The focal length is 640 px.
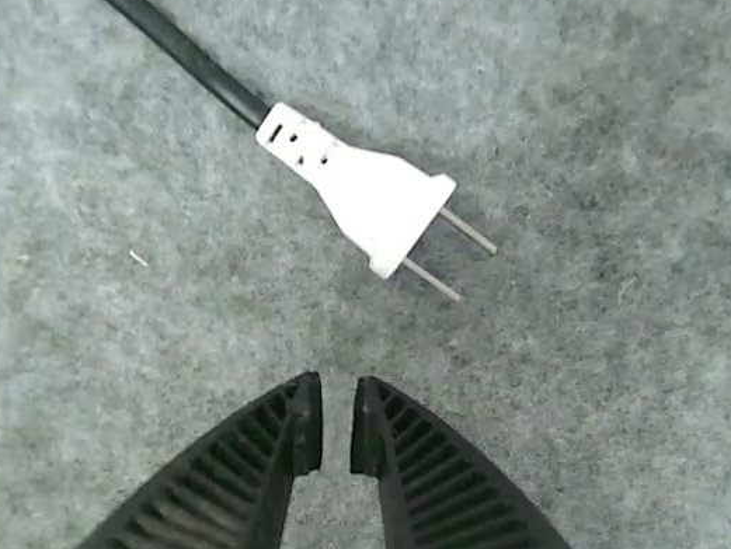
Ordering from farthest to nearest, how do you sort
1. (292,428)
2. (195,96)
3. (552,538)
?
(195,96), (292,428), (552,538)

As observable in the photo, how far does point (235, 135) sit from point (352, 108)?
25 millimetres

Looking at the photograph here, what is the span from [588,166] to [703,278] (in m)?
0.038

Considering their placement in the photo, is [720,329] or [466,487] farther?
[720,329]

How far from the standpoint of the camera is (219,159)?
5.29 inches

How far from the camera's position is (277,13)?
0.132 meters

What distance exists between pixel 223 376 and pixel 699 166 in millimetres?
115

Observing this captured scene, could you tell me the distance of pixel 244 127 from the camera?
0.134m

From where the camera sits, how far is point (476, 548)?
0.281 ft

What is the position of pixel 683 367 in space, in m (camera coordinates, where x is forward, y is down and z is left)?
(0.148, 0.021, -0.074)

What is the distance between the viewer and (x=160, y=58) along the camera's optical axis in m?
0.131

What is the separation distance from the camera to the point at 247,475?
98 millimetres

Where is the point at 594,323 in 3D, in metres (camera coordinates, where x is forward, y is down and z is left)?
(0.145, 0.011, -0.052)

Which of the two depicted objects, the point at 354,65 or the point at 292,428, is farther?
the point at 354,65

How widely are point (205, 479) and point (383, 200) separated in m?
0.062

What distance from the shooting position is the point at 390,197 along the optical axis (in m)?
0.126

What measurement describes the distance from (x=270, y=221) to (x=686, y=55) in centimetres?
9.7

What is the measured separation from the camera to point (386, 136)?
137 mm

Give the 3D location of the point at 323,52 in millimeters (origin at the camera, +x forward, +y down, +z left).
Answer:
(134, -46, 9)

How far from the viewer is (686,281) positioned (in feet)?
0.480

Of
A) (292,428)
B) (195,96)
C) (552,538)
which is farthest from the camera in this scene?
(195,96)

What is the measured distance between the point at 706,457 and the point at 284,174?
0.118m
